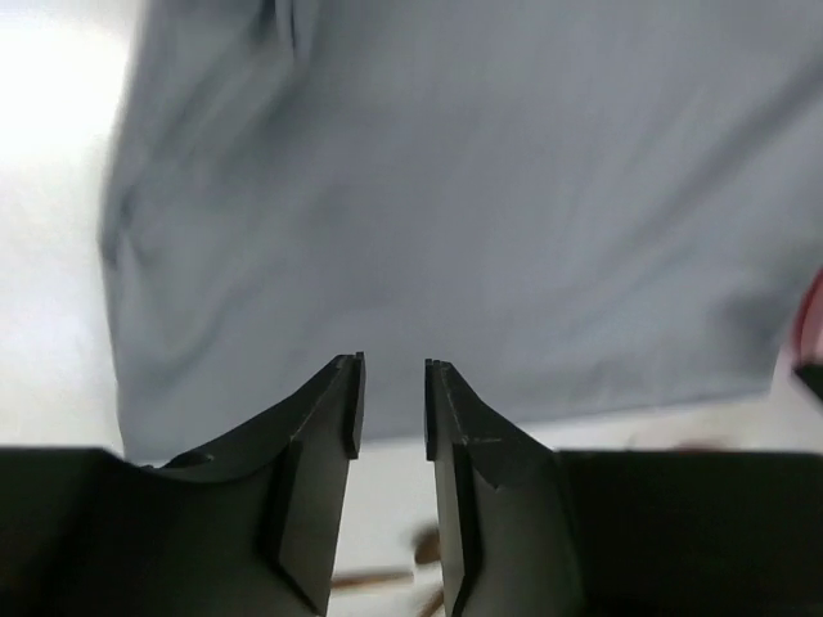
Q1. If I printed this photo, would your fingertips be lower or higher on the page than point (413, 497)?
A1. higher

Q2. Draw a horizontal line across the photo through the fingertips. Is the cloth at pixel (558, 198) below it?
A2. no

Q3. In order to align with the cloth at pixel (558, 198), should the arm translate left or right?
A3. right

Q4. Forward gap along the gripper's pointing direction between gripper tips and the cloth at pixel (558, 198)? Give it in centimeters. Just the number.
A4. 14.2

